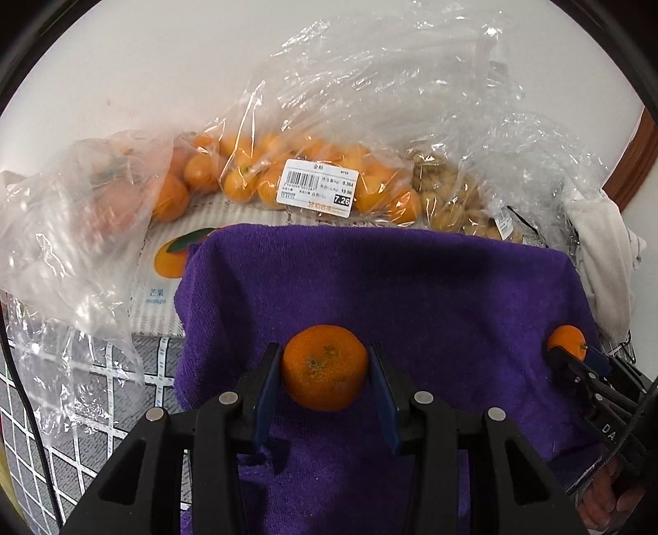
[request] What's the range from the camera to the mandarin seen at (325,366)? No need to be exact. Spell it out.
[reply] ten centimetres
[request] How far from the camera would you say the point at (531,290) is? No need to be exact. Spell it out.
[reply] eighteen centimetres
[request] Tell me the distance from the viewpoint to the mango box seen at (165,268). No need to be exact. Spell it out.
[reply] sixteen centimetres
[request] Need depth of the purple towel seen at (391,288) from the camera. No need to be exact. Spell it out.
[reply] sixteen centimetres
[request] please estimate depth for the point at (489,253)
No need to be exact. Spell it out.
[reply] sixteen centimetres
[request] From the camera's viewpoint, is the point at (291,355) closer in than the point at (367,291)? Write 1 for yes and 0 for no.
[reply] 1
